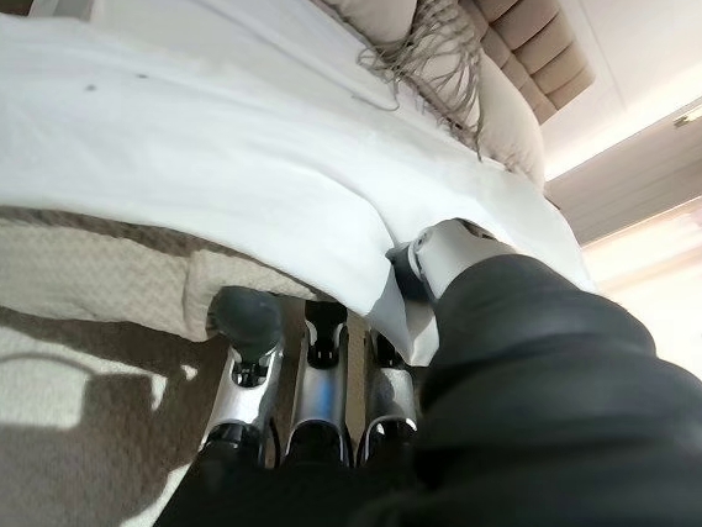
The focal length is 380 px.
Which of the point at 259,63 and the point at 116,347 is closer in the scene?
the point at 116,347

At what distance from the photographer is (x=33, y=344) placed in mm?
217

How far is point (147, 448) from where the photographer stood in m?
0.23

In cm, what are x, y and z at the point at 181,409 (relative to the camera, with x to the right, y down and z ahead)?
(-10.8, 9.4, 24.4)

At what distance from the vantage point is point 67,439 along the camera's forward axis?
20.9 centimetres

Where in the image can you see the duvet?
[149,126]

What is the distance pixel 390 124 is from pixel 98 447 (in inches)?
30.92

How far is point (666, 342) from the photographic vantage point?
228.9 centimetres

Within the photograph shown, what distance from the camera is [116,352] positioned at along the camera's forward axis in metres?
0.24

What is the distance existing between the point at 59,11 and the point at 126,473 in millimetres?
552

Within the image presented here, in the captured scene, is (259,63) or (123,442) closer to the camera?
(123,442)

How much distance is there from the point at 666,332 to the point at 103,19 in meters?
2.94

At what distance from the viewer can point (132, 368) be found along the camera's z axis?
23.8 cm

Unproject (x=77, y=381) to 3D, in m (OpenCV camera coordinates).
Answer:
(-0.158, 0.069, 0.221)

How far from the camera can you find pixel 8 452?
0.636ft

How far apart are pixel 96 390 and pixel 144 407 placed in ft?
0.09

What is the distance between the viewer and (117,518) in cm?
20.7
